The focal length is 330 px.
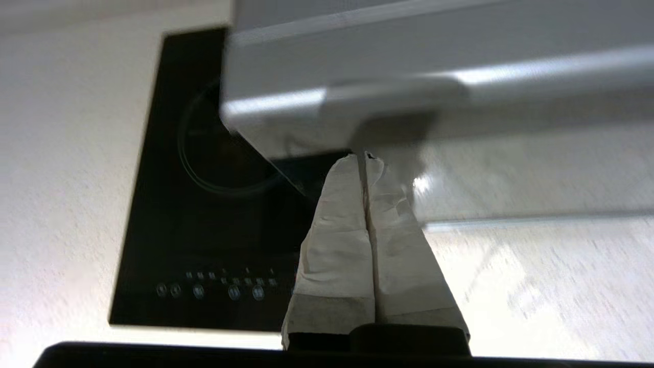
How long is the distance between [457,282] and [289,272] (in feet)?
0.570

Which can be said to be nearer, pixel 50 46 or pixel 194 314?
pixel 194 314

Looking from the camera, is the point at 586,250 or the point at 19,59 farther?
the point at 19,59

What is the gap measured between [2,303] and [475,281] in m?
0.610

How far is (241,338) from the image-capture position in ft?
1.164

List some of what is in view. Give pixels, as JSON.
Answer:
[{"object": "boxy silver microwave", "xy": [409, 76]}]

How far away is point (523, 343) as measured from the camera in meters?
0.293

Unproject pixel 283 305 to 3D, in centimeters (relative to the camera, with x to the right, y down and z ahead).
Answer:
(-4.8, 13.0, 35.4)

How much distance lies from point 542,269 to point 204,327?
1.169 feet

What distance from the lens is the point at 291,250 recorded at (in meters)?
0.368

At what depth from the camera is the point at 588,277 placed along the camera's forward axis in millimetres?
295

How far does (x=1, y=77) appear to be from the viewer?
61.1 cm

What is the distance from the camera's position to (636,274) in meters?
0.287

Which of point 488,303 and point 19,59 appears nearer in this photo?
point 488,303

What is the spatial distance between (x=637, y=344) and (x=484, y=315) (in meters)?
0.118

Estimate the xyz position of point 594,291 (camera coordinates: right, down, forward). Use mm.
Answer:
(239, 96, 292)

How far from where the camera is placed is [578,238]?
0.306 m

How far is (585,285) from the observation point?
0.966ft
